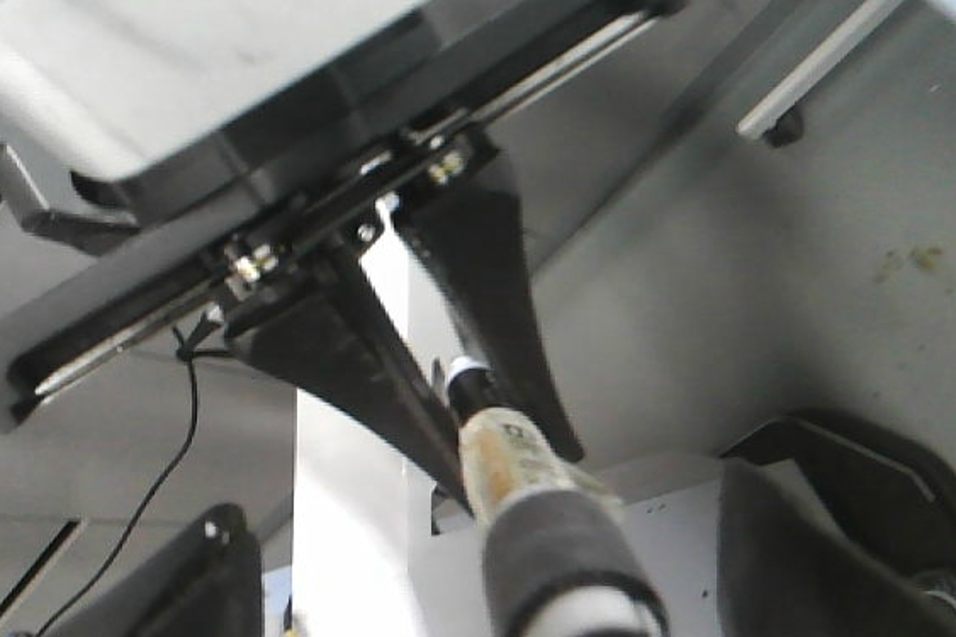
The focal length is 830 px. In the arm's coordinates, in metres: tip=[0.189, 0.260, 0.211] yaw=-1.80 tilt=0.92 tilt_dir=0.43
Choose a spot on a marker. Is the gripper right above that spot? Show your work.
Marker: at (567, 586)
Where the gripper would land: (497, 559)
Gap right in the picture: about 0.014 m
Gap up in the picture: about -0.004 m
Picture right, in the arm's axes = (cos(yaw), sin(yaw)) = (cos(-1.80), sin(-1.80)) = (-0.227, -0.974)
Picture up, in the arm's axes = (-sin(yaw), cos(yaw)) = (0.974, -0.227)
Move = gap right * picture right + gap up * picture up = 0.014 * (-0.227, -0.974) + (-0.004) * (0.974, -0.227) = (-0.007, -0.013) m
Goal = tip + move = (0.189, 0.260) + (-0.007, -0.013) = (0.182, 0.247) m
Distance to move = sqrt((-0.007)^2 + (-0.013)^2) = 0.015 m
Lined up (within 0.02 m)? 0.015 < 0.02, so yes
